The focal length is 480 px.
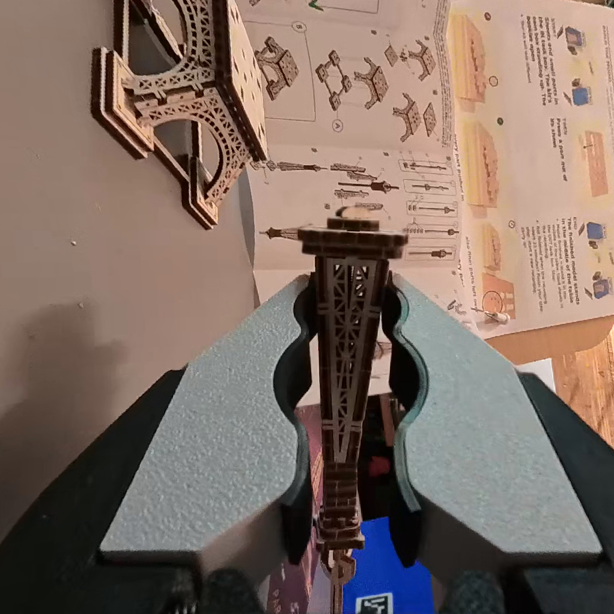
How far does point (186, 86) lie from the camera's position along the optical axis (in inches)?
6.76

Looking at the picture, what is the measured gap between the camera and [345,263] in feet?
0.404

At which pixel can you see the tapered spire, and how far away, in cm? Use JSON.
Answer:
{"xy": [345, 341], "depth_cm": 12.9}

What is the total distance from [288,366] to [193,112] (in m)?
0.119

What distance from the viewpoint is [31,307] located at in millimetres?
118

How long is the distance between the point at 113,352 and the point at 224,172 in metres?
0.100

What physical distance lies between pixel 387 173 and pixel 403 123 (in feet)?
0.138

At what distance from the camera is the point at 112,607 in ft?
0.193

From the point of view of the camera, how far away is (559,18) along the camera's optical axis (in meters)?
0.420

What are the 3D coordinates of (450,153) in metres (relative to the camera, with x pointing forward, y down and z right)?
(0.362, -0.117, 0.111)

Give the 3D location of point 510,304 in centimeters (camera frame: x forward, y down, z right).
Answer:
(39.8, -0.2, 17.5)

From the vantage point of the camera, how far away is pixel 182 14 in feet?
0.597

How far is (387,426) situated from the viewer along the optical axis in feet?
5.422

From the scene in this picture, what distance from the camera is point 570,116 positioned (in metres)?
0.421
